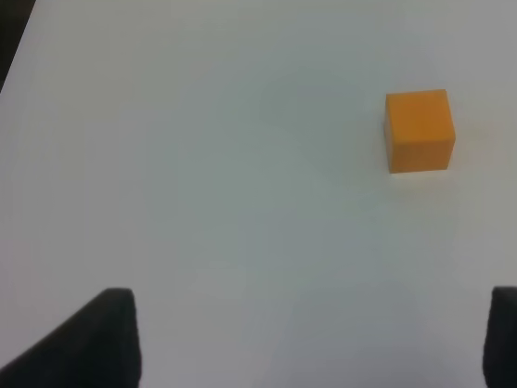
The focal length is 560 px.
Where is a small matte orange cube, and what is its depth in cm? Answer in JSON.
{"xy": [420, 125], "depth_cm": 36.5}
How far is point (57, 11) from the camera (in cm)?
50.8
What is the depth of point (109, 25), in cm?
49.3
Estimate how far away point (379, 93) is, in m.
0.432
